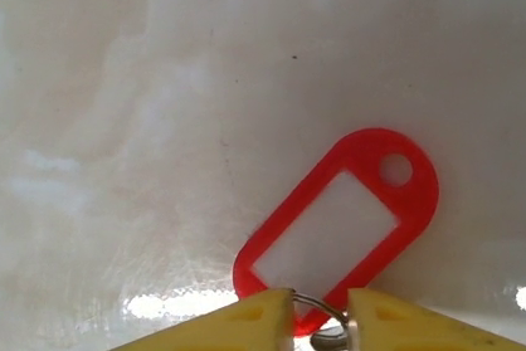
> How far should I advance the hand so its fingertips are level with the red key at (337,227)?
1.0 centimetres
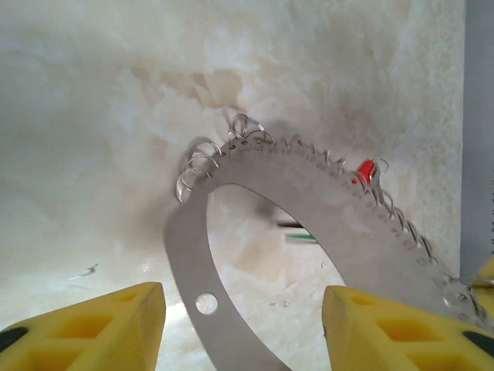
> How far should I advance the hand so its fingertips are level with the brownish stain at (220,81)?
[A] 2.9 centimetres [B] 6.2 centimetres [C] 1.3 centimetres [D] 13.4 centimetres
D
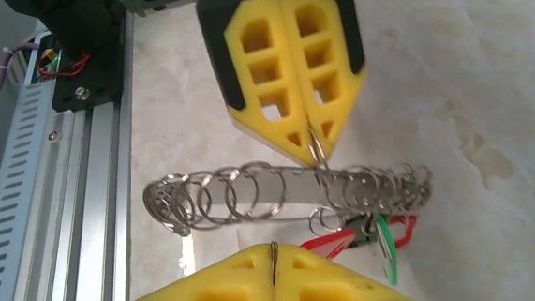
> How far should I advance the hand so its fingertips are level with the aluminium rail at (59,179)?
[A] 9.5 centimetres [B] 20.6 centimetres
B
